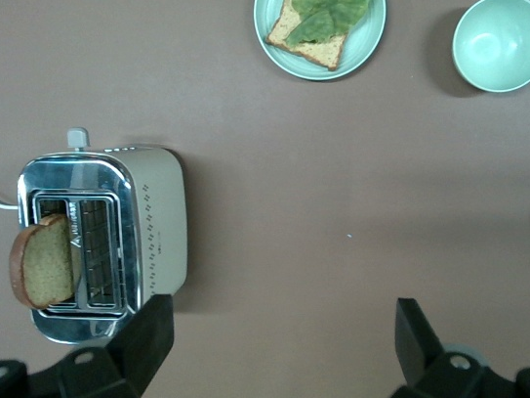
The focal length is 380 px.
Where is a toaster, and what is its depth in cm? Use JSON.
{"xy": [120, 195], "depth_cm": 45.6}
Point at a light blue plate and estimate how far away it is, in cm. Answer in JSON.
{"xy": [362, 39], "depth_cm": 57.8}
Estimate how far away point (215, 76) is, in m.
0.608
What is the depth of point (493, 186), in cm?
60.4
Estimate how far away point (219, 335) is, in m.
0.661
